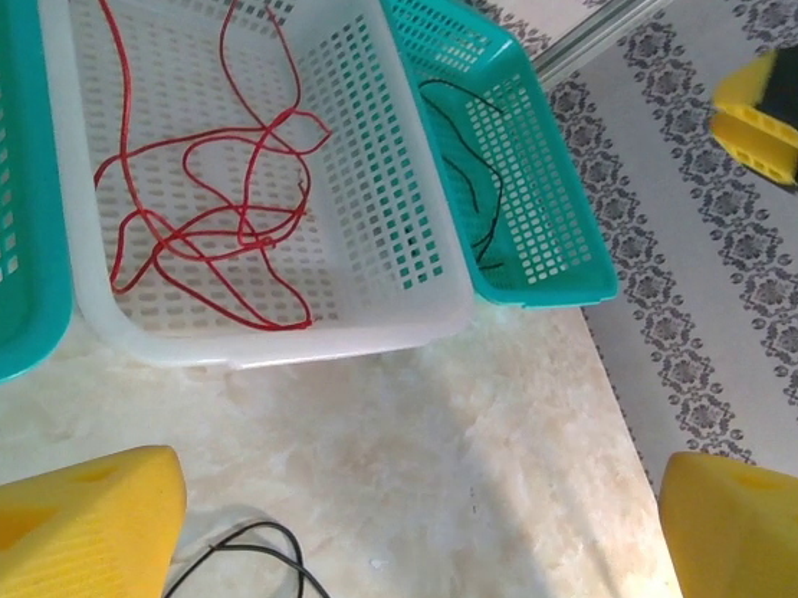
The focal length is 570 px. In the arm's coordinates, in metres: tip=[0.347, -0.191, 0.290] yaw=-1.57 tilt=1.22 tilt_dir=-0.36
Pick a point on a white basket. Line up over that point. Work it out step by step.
White basket: pixel (374, 260)
Where the gripper would land: (4, 595)
Gap right in the image ≈ 0.162 m
Gap up in the image ≈ 0.246 m
Image right, in the arm's axes = (cos(yaw), sin(yaw)) = (cos(-1.57), sin(-1.57)) = (0.001, -1.000)
Image up, in the arm's axes = (-sin(yaw), cos(yaw)) = (1.000, 0.001)
Move = gap right · image right + gap up · image up = 0.162 · (0.001, -1.000) + 0.246 · (1.000, 0.001) = (0.246, -0.162) m
Target = tip + move = (0.347, -0.191) + (0.246, -0.162) = (0.593, -0.353) m
Distance to move = √(0.246² + (-0.162)²) = 0.295 m
Lined up before moving (within 0.02 m)? 0.295 ≥ 0.02, so no
